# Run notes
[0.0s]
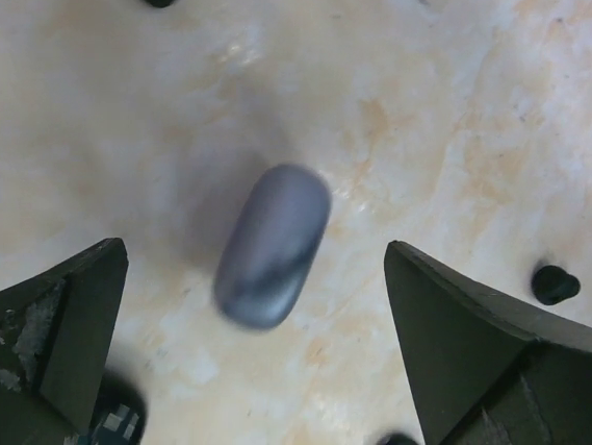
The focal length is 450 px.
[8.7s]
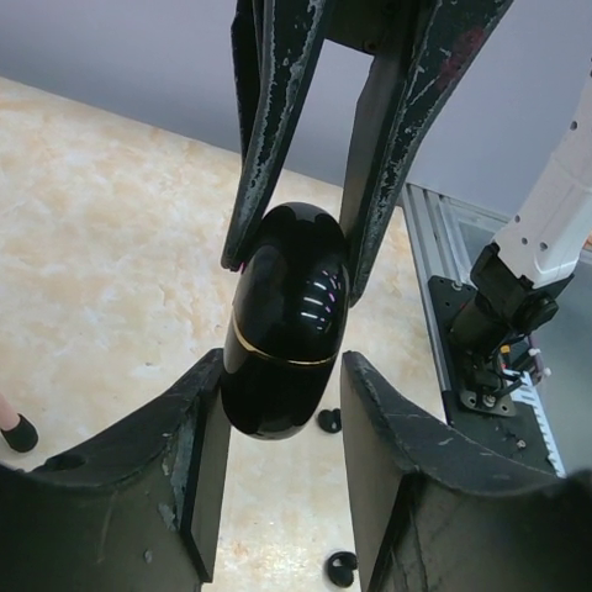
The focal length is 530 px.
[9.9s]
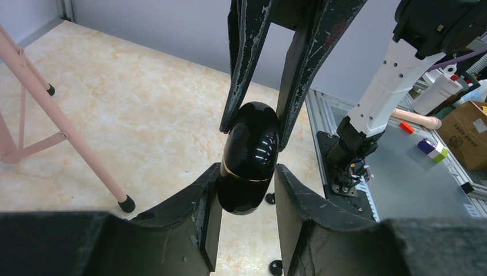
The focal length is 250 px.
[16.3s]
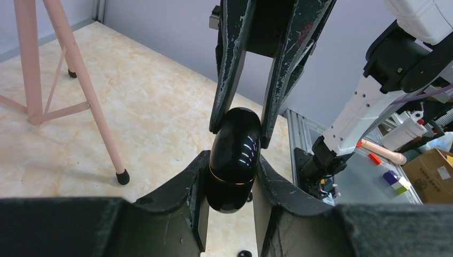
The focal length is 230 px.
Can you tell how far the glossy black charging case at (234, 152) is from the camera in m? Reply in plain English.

Measured from the camera, the glossy black charging case at (234, 152) is 0.107m away.

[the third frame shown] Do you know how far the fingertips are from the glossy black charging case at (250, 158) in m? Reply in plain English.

Distance from the fingertips to the glossy black charging case at (250, 158): 0.047m.

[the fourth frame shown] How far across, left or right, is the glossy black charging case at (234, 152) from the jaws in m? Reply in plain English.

The left-right offset of the glossy black charging case at (234, 152) with respect to the end effector is 0.002m to the right.

